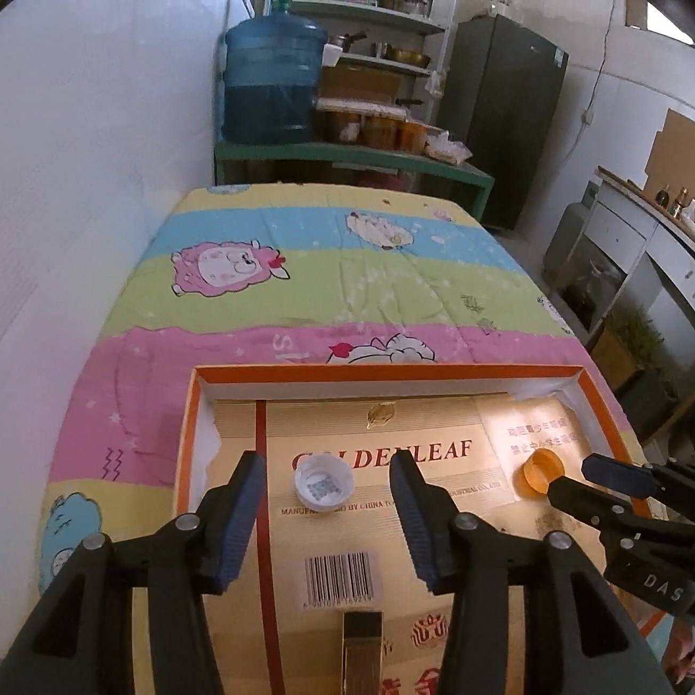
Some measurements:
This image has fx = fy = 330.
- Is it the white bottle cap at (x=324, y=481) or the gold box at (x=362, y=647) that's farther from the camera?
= white bottle cap
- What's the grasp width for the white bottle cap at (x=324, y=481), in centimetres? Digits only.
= 3.1
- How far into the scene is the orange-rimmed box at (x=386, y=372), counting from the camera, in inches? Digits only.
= 7.8
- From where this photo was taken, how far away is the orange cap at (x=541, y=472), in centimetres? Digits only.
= 17.8
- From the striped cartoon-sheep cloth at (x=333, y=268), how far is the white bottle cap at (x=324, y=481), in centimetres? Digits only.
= 22.2
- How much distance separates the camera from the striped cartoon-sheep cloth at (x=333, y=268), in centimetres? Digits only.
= 31.6
